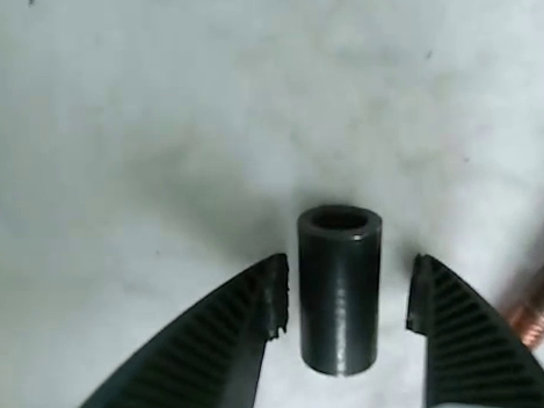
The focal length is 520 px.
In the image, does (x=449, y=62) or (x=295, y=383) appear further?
(x=295, y=383)

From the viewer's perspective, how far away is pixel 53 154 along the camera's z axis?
0.114m

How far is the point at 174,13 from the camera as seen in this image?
10.2 centimetres

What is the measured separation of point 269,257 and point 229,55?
0.043 metres

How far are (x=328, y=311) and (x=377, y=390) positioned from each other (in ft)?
0.115

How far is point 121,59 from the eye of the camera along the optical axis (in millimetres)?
106

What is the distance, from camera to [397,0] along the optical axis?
0.320 feet

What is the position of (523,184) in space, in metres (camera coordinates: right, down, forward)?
(0.054, -0.004, 0.108)

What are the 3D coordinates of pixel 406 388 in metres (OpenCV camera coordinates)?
(0.033, 0.046, 0.128)

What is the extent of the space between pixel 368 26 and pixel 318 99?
1.7 centimetres

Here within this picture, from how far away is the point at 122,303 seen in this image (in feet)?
0.410

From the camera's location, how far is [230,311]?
0.345 feet

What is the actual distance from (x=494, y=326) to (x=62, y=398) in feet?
0.344

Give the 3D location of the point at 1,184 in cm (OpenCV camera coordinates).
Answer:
(-5.7, -0.4, 11.7)

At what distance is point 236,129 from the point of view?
109 millimetres

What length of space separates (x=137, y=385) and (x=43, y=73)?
6.3 cm

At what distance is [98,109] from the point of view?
0.110 m

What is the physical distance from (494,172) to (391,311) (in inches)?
1.56

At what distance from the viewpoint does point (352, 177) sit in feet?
0.361
